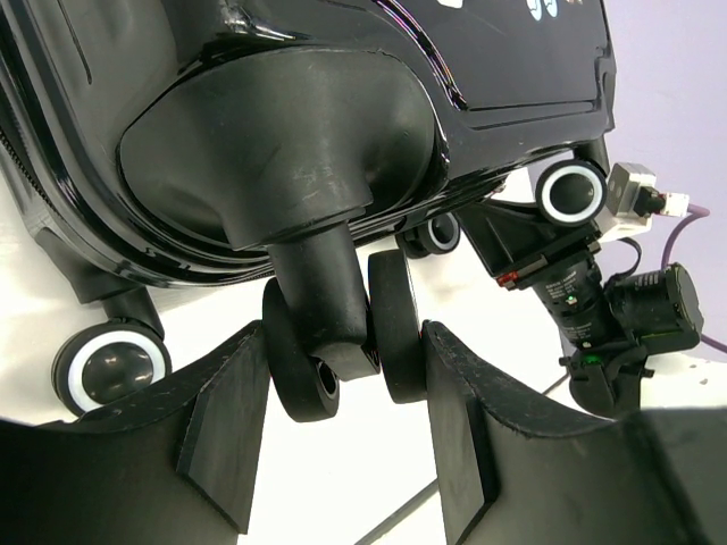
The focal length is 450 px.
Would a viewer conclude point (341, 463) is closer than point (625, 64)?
Yes

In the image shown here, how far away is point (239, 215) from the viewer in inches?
4.07

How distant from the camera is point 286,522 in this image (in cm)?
34.2

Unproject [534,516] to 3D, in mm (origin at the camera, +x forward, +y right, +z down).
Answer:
(61, 23, 33)

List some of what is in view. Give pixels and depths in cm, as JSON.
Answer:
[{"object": "twin black caster wheel", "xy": [298, 376], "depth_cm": 12.3}]

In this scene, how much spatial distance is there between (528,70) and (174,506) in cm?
19.9

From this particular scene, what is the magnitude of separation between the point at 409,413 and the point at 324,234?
386 mm

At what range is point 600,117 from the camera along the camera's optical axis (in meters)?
0.276

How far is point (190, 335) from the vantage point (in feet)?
1.027

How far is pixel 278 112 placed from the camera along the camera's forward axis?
0.317ft

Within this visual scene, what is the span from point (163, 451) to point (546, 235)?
372 mm

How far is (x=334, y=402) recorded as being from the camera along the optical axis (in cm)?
13.3

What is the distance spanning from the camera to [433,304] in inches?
20.03

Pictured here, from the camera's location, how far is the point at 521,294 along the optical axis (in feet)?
2.197

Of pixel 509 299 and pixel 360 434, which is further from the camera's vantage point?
pixel 509 299

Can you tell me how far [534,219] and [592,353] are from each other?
145mm

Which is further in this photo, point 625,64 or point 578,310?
point 625,64

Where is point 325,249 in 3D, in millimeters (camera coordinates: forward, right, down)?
(111, -9, -5)
